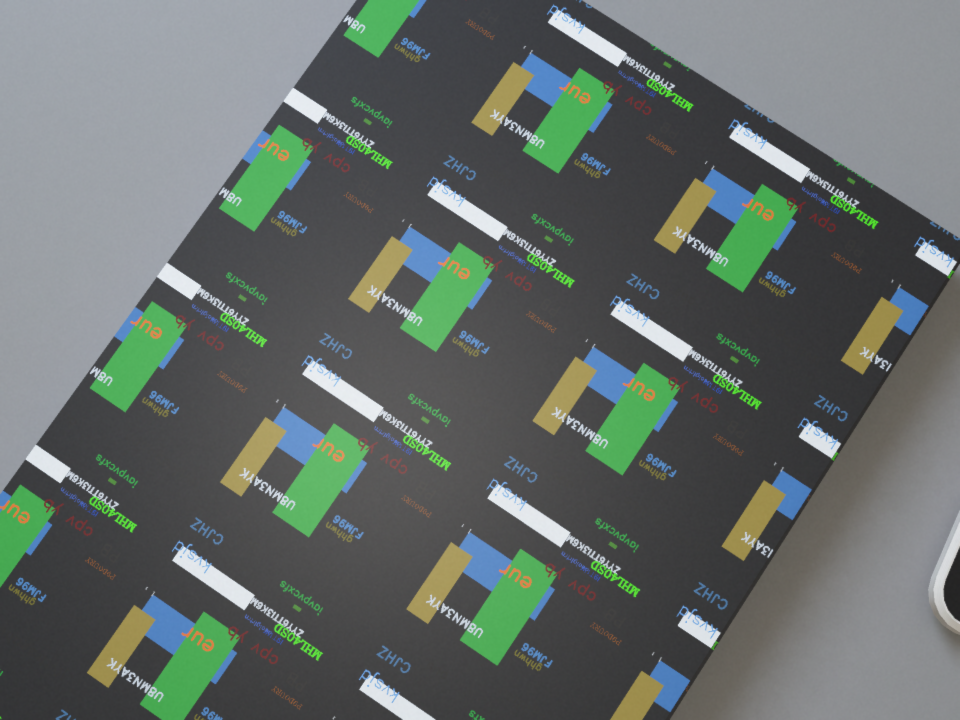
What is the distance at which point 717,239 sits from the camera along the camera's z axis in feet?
1.36

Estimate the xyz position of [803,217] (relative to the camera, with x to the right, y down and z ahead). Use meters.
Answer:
(0.082, -0.036, 0.414)

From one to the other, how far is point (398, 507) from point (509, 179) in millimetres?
88

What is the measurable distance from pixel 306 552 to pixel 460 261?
0.08m

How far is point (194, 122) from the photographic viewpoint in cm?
43.8

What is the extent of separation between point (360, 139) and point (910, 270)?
0.14m

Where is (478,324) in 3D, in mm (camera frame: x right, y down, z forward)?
(0, -9, 410)

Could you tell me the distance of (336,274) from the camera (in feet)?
1.35

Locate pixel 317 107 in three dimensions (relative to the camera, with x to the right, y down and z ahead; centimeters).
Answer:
(-4.2, -6.5, 41.9)

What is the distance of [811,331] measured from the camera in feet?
1.34

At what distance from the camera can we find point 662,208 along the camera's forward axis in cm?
41.5

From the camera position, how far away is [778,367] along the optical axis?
408 millimetres

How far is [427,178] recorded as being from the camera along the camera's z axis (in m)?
0.42

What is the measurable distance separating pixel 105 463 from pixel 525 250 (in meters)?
0.12

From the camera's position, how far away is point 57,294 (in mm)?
430

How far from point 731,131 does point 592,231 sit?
0.146ft

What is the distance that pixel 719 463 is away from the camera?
40.4 cm

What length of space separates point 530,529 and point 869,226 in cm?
11.5
